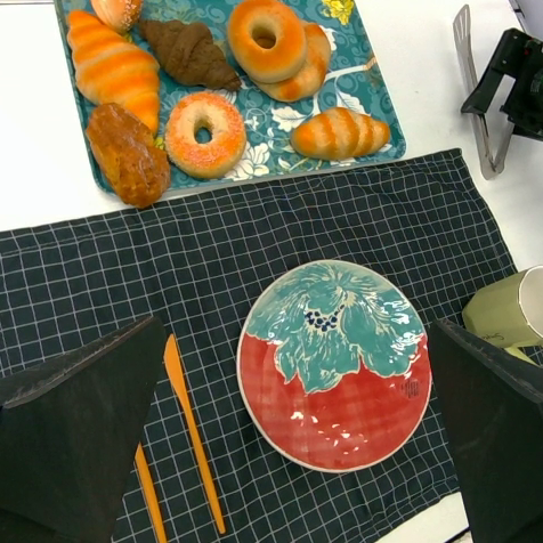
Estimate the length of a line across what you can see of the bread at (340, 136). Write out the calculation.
Actual size: about 6.0 cm
Edge pixels: (340, 107), (340, 159)
Size in the image = 159 - 107 = 52 px
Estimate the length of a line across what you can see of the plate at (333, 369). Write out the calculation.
Actual size: about 21.5 cm
Edge pixels: (334, 260), (334, 471)
Size in the image = 471 - 260 = 211 px
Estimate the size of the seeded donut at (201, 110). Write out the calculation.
Actual size: about 8.5 cm
Edge pixels: (175, 106), (234, 165)
Size in the image = sqrt((234 - 175)^2 + (165 - 106)^2) = 83 px
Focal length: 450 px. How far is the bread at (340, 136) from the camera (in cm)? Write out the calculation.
Distance = focal length * actual size / size in the image = 450 * 6.0 / 52 = 51.9 cm
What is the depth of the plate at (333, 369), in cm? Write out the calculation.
Distance = focal length * actual size / size in the image = 450 * 21.5 / 211 = 45.9 cm
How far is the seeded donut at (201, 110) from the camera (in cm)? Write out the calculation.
Distance = focal length * actual size / size in the image = 450 * 8.5 / 83 = 46.1 cm
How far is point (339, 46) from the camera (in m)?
0.602
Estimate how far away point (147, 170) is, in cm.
42.7
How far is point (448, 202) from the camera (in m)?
0.592
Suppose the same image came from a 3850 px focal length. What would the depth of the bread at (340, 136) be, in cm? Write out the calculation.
Distance = focal length * actual size / size in the image = 3850 * 6.0 / 52 = 444.2 cm
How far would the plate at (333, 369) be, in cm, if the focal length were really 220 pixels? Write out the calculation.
Distance = focal length * actual size / size in the image = 220 * 21.5 / 211 = 22.4 cm
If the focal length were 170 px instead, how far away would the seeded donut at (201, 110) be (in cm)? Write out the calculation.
Distance = focal length * actual size / size in the image = 170 * 8.5 / 83 = 17.4 cm
